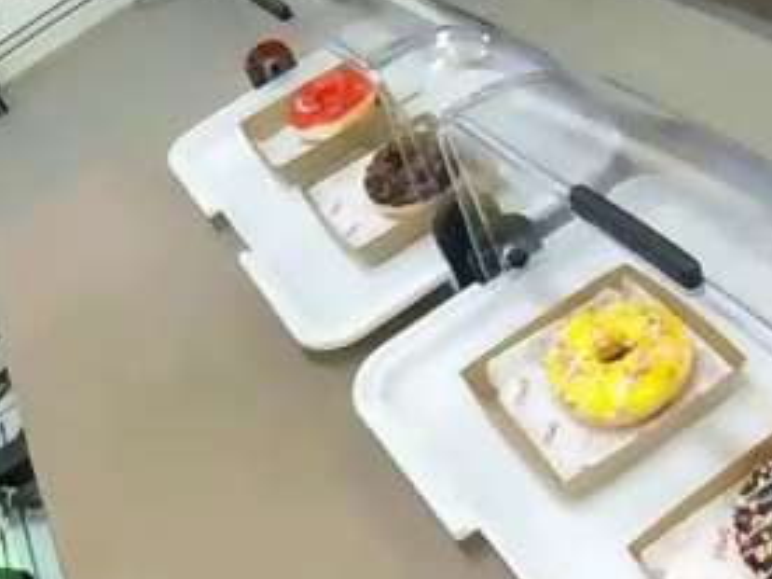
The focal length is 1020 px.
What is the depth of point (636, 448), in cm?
61.3
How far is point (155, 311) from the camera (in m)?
0.931
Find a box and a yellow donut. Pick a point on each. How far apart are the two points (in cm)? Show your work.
Box: pixel (580, 457), depth ≈ 63.2 cm
Yellow donut: pixel (619, 359), depth ≈ 65.1 cm
Difference across the image ≈ 6.8 cm
Depth difference = 65.1 − 63.2 = 1.9 cm
Total distance = √(difference across the image² + depth difference²) = √(6.8² + 1.9²) = 7.1 cm
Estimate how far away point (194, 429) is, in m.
0.801
